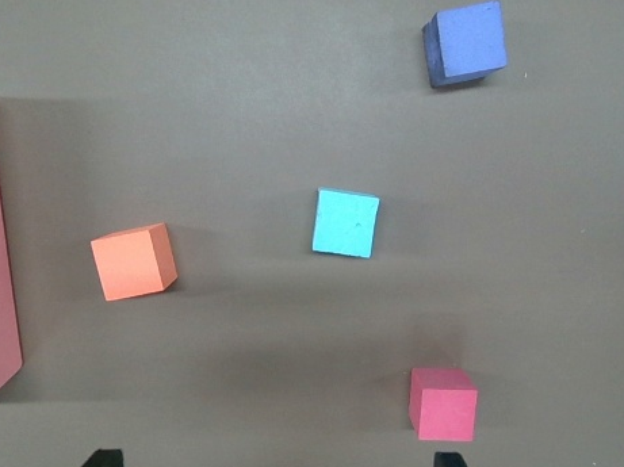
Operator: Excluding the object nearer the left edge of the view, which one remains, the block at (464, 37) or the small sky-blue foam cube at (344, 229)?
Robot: The block.
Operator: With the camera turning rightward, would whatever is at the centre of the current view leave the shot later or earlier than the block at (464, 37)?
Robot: Earlier.
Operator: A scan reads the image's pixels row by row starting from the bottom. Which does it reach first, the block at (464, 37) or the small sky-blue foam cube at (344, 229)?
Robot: The small sky-blue foam cube.
